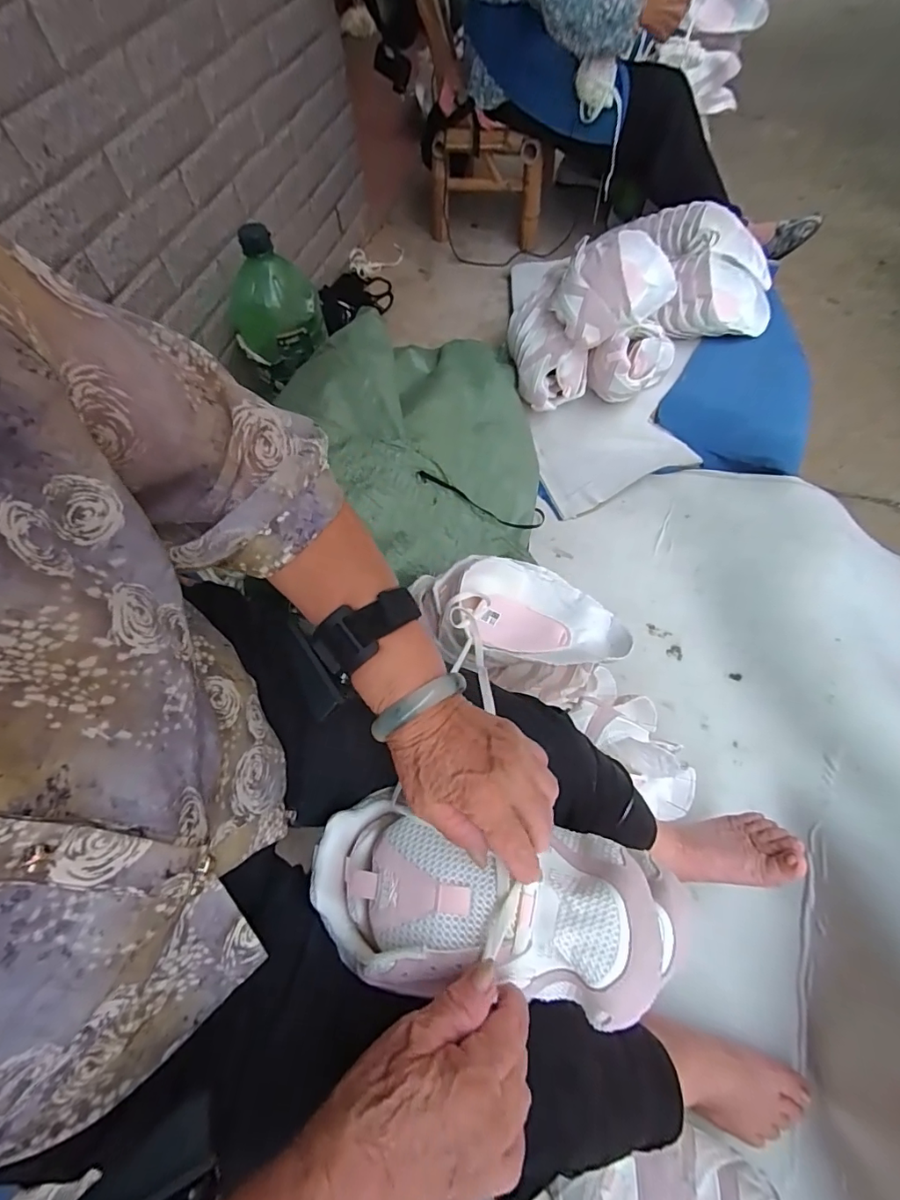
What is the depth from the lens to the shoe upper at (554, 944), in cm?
32.5
